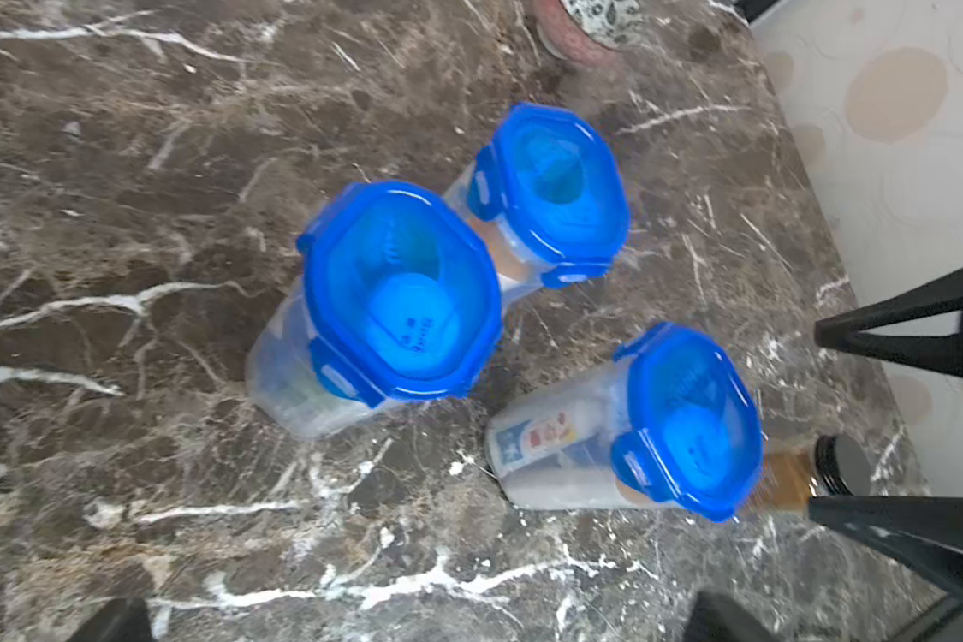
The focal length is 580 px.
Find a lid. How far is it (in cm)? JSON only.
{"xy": [400, 270], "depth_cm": 23.0}
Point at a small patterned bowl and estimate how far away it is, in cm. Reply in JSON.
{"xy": [576, 38], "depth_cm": 50.9}
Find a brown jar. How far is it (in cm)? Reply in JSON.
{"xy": [828, 466], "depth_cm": 39.7}
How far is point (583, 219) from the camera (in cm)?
28.6
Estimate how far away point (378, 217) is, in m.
0.234
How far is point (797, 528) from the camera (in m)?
0.516
